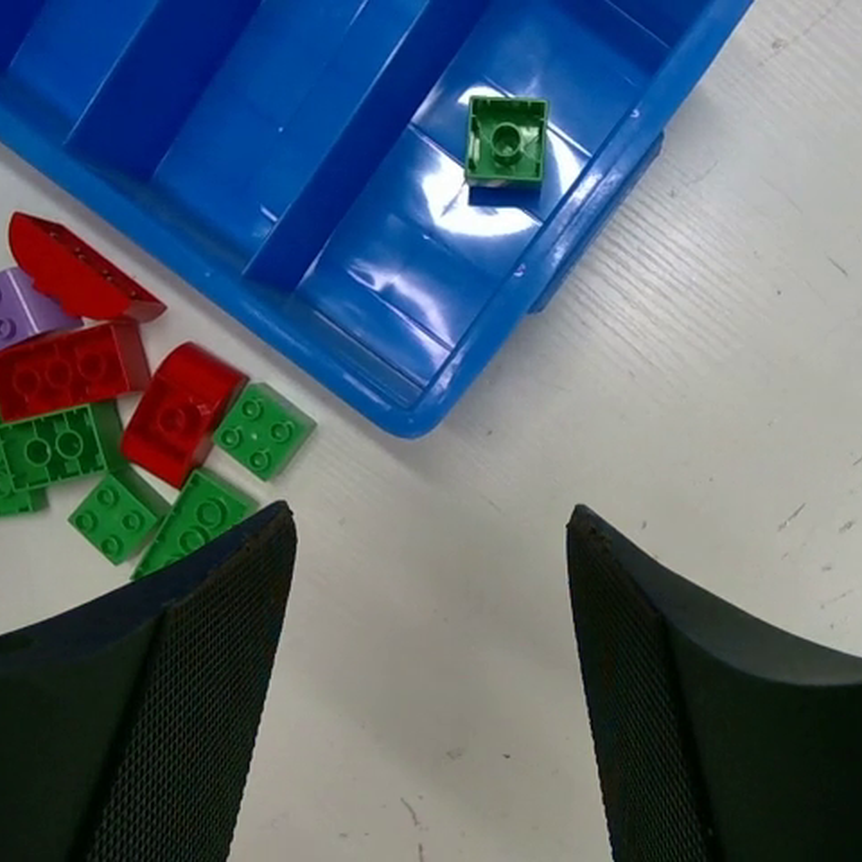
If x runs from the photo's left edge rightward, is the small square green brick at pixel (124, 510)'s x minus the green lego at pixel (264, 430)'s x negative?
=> yes
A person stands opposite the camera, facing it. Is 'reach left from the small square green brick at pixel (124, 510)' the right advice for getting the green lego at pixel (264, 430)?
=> yes
